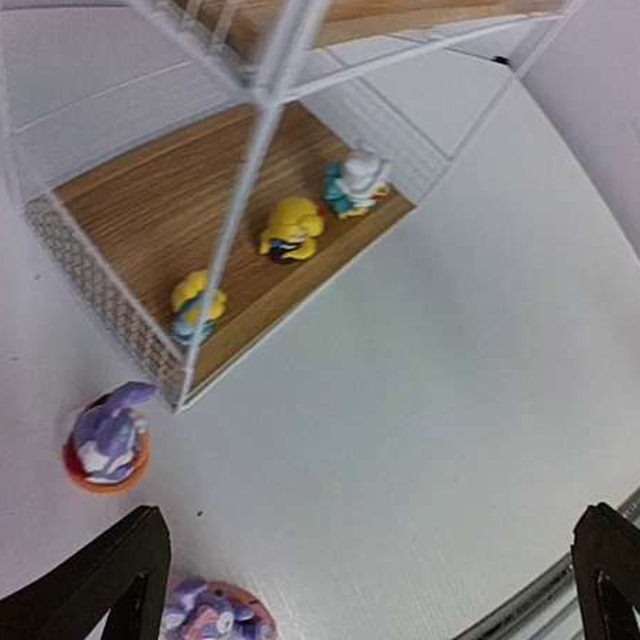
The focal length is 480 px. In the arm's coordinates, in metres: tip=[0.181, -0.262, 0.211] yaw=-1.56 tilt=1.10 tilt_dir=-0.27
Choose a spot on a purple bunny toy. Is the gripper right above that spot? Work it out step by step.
Purple bunny toy: at (107, 432)
Spot straight below the gripper: (207, 552)
Offset right in the picture ≈ -0.066 m
Offset up in the picture ≈ 0.044 m
Picture right, in the arm's axes = (cos(yaw), sin(yaw)) = (cos(-1.56), sin(-1.56)) = (0.011, -1.000)
Picture up, in the arm's axes = (-sin(yaw), cos(yaw)) = (1.000, 0.011)
Move = offset right × picture right + offset up × picture up = -0.066 × (0.011, -1.000) + 0.044 × (1.000, 0.011) = (0.043, 0.066) m
Goal = tip + move = (0.181, -0.262) + (0.043, 0.066) = (0.224, -0.196) m
Distance to move = √(0.043² + 0.066²) = 0.079 m
Lined up (within 0.02 m)? 0.079 ≥ 0.02, so no
